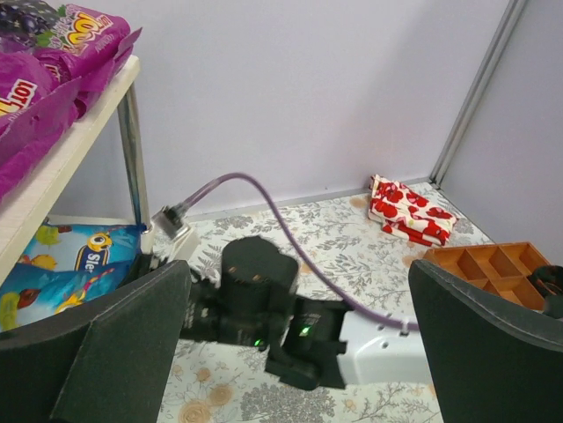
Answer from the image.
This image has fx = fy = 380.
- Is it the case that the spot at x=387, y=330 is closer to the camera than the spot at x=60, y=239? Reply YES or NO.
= YES.
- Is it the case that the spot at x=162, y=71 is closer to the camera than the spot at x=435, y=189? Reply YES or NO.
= YES.
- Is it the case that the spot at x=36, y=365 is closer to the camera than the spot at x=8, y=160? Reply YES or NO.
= YES.
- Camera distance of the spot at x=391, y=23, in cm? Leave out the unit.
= 70.1
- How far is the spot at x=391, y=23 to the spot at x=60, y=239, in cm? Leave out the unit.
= 67.0
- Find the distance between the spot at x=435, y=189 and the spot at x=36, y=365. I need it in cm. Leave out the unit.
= 106.2
